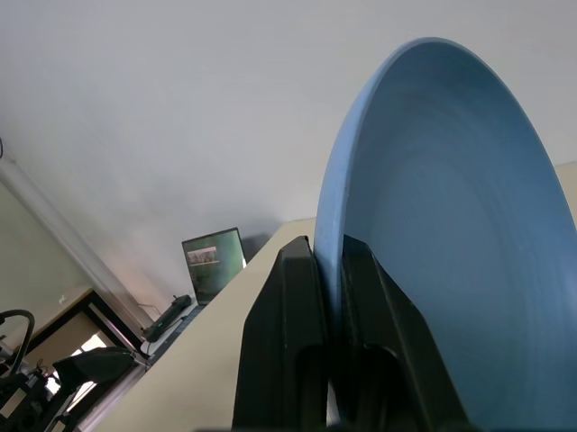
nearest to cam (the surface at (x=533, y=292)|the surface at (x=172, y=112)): The surface at (x=533, y=292).
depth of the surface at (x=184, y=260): 121.0 centimetres.
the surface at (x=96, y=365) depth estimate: 27.0 centimetres.
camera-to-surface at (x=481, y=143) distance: 17.1 centimetres.
